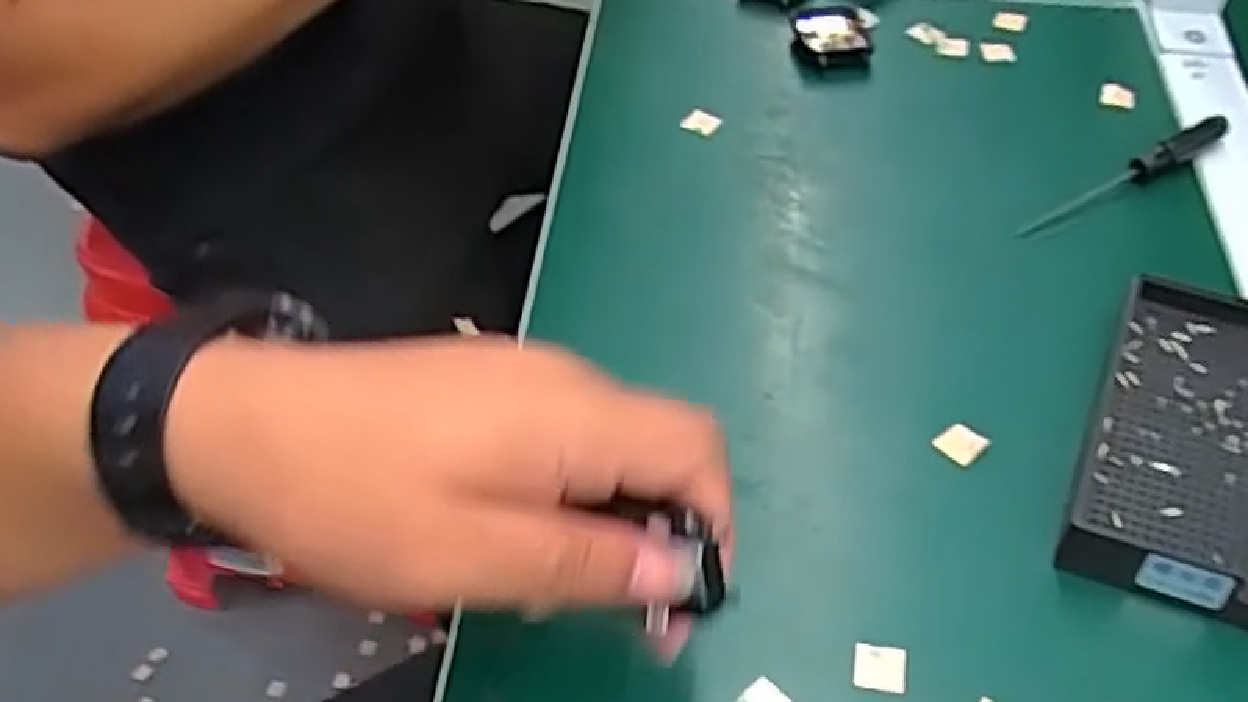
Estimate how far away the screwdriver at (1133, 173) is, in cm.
51.2
